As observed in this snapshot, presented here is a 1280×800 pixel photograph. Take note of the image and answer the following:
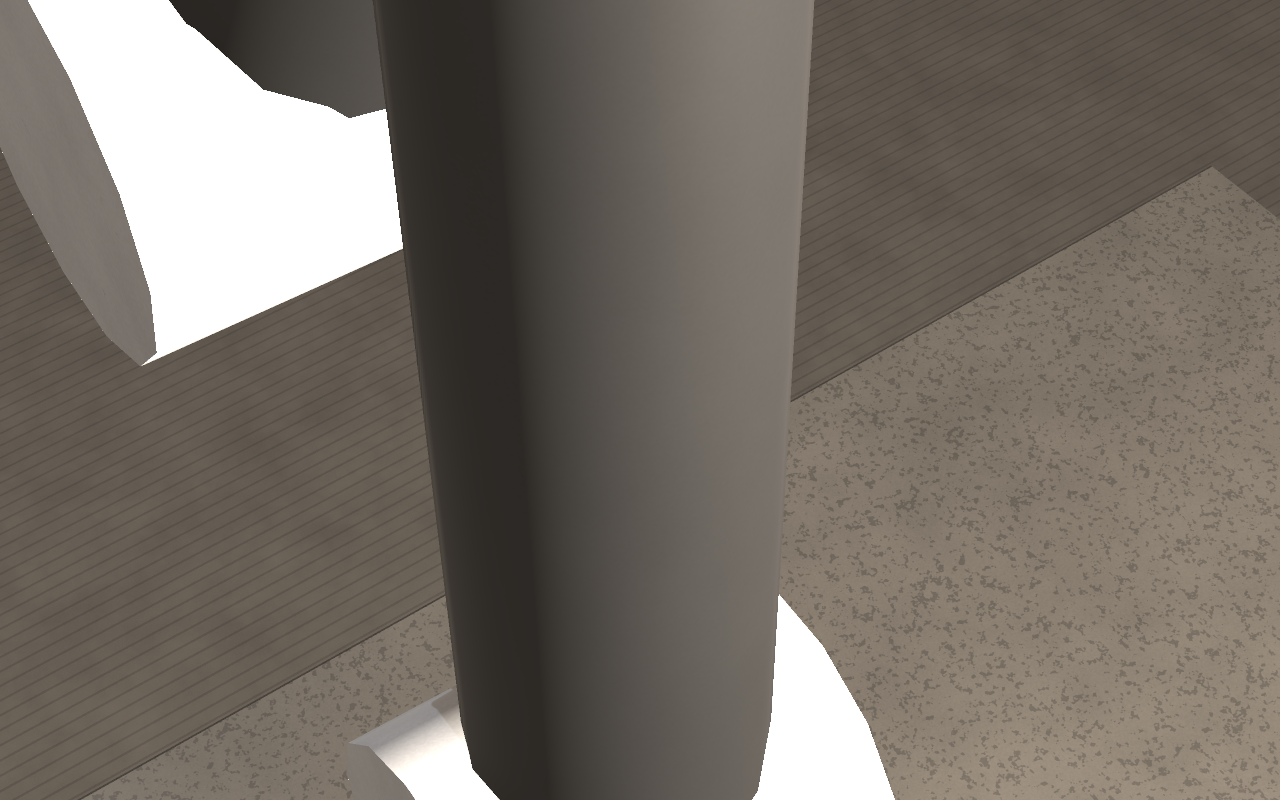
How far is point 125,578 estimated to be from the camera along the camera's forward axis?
1.820 metres

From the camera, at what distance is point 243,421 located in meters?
1.927

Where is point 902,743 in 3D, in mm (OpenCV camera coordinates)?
(84, 110, 732)

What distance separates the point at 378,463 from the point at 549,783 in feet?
4.820

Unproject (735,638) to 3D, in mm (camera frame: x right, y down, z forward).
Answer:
(18, 44, 419)

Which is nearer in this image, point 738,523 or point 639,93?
point 639,93

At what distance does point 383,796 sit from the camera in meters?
0.488

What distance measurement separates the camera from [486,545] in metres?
0.393

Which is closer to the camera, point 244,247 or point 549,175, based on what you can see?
point 549,175

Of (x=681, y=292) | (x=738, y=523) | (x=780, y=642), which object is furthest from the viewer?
(x=780, y=642)

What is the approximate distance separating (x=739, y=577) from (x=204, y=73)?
5.11 inches

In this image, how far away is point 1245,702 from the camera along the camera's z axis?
0.743 m

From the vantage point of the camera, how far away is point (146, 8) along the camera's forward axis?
1.150 feet

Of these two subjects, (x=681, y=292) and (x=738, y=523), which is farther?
(x=738, y=523)

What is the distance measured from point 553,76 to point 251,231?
80 millimetres

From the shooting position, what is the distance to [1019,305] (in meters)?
0.858

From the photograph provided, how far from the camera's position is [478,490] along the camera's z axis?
1.257 feet

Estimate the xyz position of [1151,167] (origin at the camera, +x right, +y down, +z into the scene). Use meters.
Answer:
(0.478, -0.217, 2.131)

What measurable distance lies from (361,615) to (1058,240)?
72.9 cm

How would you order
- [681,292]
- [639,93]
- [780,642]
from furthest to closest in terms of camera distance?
[780,642] > [681,292] > [639,93]

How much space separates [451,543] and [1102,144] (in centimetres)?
182.6

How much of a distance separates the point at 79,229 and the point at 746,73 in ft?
0.437

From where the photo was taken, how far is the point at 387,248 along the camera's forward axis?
15.45 inches
